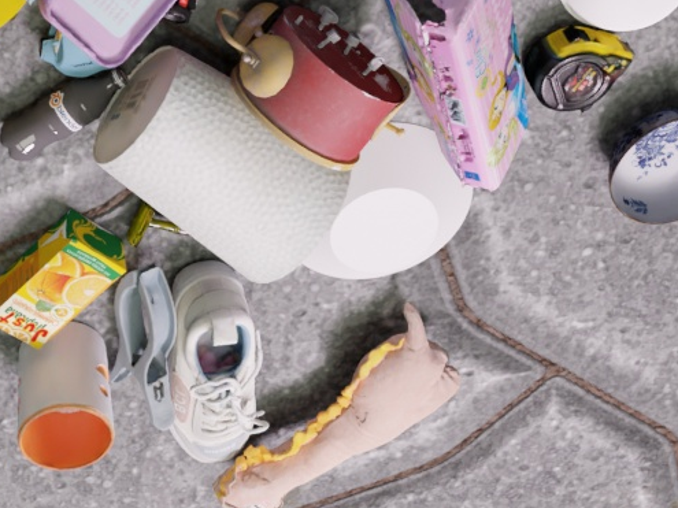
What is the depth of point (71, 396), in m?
1.068
